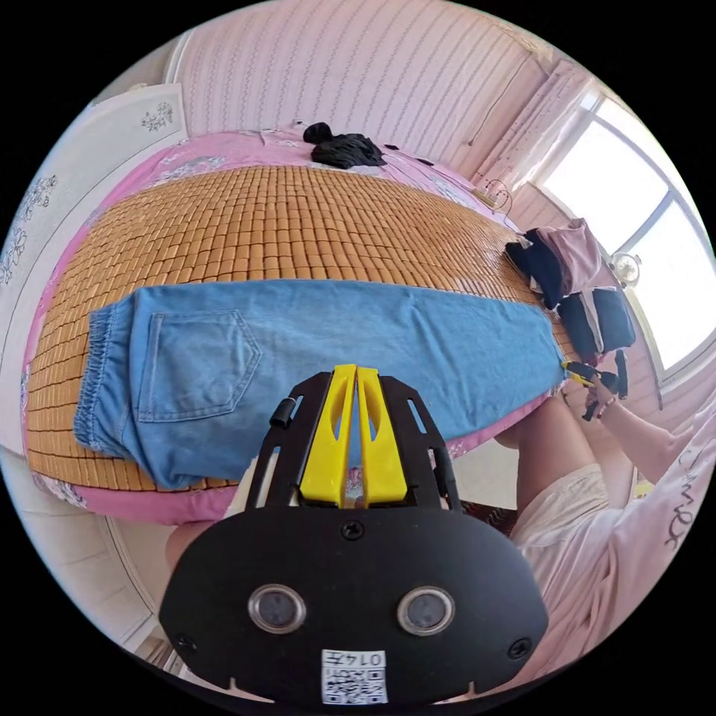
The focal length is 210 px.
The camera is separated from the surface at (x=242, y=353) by 22 cm.
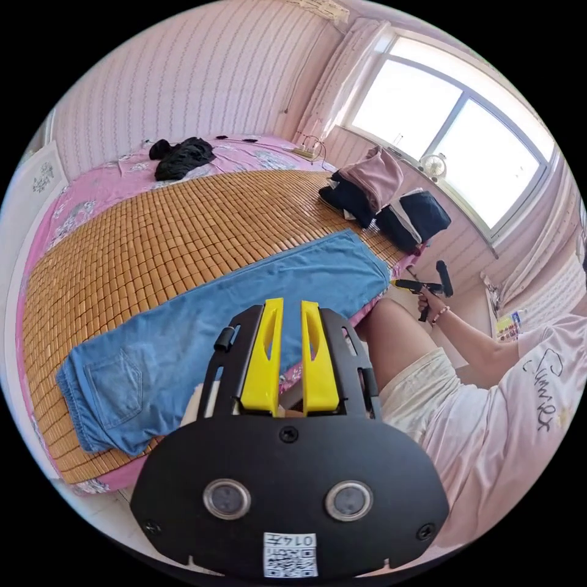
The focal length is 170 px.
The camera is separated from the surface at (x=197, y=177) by 63 cm.
